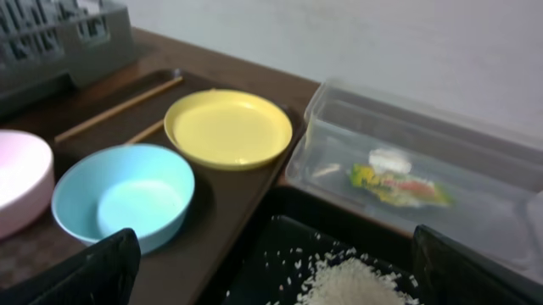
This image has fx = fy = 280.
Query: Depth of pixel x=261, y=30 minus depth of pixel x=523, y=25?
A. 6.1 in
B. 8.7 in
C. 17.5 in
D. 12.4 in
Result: A
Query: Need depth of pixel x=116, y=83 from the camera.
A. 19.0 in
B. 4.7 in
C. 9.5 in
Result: A
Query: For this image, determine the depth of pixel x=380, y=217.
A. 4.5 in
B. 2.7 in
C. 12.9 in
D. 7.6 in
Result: C
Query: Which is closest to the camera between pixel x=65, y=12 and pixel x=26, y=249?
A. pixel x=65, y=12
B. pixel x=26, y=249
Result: B
